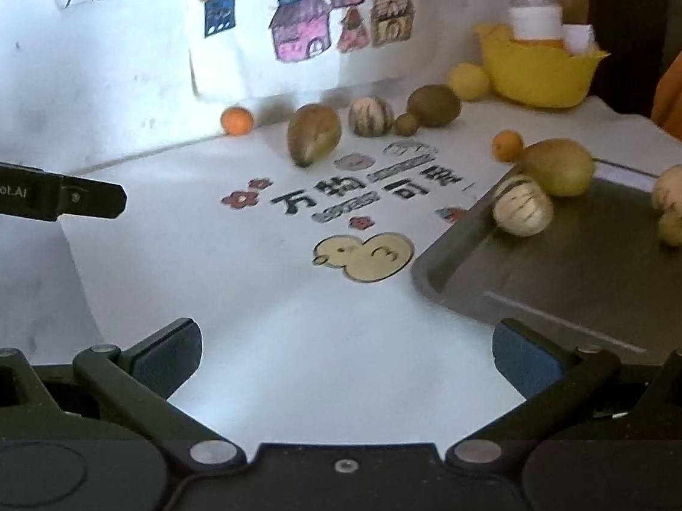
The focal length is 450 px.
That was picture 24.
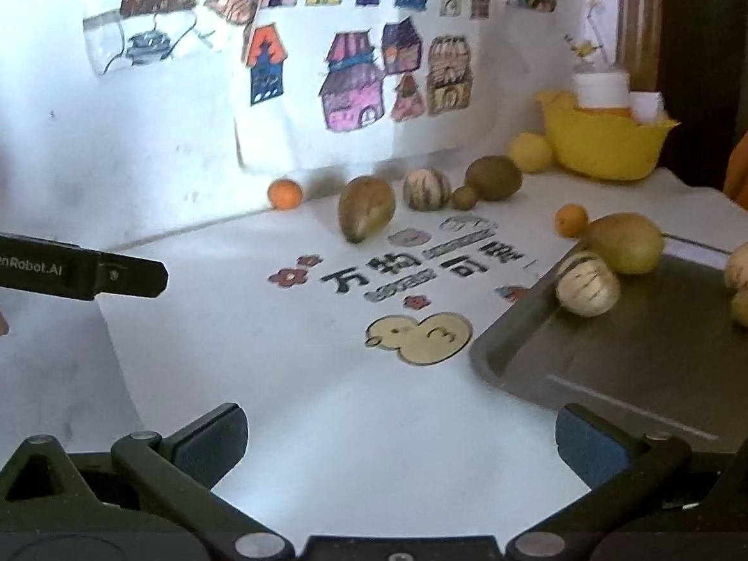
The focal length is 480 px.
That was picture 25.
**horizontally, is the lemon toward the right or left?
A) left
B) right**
B

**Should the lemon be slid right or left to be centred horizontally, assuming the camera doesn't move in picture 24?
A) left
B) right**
A

